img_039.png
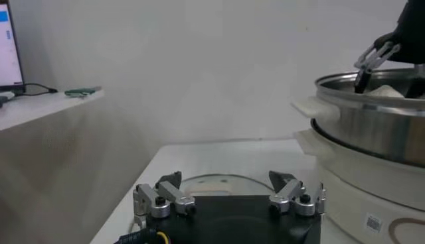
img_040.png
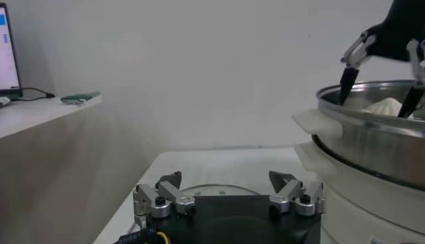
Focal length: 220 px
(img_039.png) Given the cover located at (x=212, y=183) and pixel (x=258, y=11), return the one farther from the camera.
pixel (x=258, y=11)
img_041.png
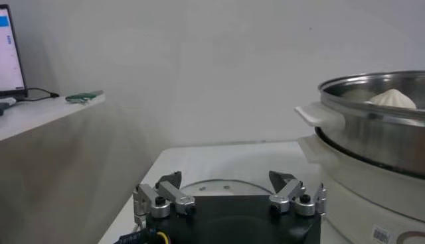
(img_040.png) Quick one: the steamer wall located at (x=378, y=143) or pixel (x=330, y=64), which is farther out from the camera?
pixel (x=330, y=64)
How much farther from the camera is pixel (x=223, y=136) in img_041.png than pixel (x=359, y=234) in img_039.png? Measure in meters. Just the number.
0.411
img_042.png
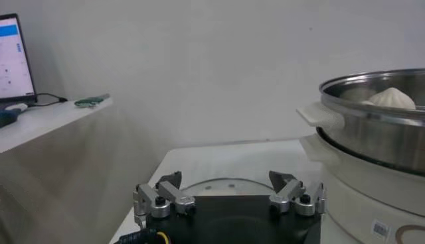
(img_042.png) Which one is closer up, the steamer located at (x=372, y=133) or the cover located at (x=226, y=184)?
steamer
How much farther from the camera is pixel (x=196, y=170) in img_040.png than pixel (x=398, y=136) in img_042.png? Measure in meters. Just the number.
0.351
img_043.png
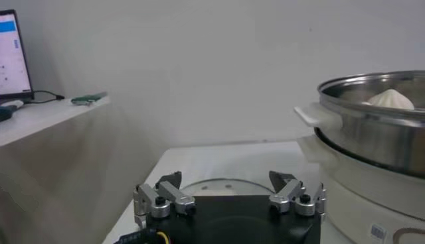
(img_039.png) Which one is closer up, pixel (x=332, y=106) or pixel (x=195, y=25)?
pixel (x=332, y=106)
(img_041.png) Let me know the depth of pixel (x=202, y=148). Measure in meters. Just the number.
0.694
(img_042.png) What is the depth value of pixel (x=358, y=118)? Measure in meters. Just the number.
0.270
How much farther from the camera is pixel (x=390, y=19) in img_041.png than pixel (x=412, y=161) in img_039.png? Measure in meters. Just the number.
0.327
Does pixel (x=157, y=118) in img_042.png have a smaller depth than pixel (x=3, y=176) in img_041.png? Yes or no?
yes
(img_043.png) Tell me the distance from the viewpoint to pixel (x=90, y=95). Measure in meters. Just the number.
0.567
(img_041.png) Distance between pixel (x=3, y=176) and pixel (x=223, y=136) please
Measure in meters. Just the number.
0.879
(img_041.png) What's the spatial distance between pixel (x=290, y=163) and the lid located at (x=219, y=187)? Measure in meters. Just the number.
0.205
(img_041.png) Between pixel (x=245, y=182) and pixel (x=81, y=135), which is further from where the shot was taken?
pixel (x=81, y=135)
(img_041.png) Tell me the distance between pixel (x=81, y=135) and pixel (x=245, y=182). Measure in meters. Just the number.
0.605
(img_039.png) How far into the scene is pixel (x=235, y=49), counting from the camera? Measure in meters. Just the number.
0.630
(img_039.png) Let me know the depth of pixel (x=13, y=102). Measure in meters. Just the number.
0.503
